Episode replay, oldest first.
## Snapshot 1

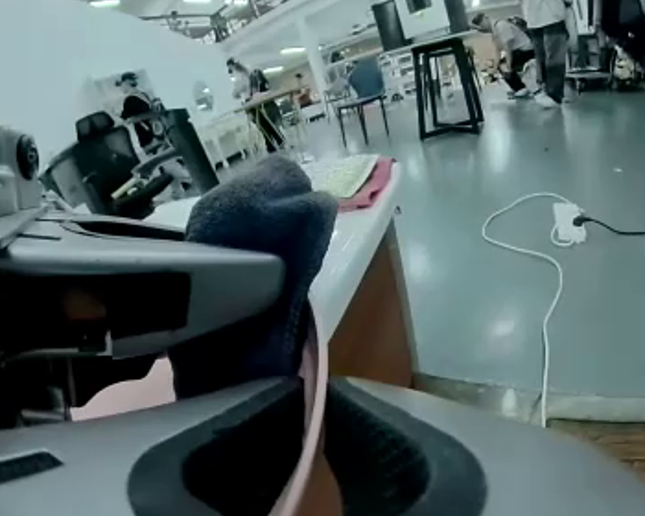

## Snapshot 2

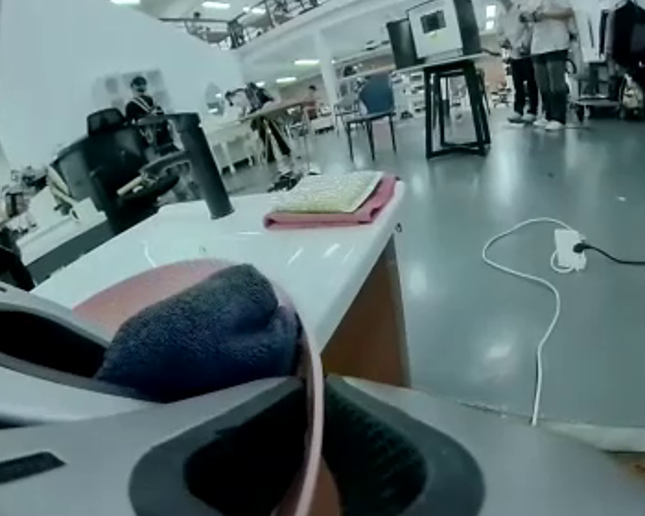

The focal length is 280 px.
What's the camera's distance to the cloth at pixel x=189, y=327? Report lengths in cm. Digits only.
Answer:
10.7
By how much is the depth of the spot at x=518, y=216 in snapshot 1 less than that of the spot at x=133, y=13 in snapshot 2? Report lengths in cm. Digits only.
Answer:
148.9
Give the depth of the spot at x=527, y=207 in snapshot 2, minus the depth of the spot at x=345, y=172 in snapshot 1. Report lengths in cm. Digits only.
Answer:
84.3
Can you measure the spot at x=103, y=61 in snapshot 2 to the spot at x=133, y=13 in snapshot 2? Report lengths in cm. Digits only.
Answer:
95.6
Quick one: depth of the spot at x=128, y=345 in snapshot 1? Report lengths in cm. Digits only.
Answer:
7.3
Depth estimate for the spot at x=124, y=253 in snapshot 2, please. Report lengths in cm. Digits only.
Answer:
46.2
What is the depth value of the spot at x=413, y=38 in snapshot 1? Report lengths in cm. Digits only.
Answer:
171.6
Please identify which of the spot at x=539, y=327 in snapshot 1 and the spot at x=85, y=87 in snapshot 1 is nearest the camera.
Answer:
spot at x=539, y=327 in snapshot 1
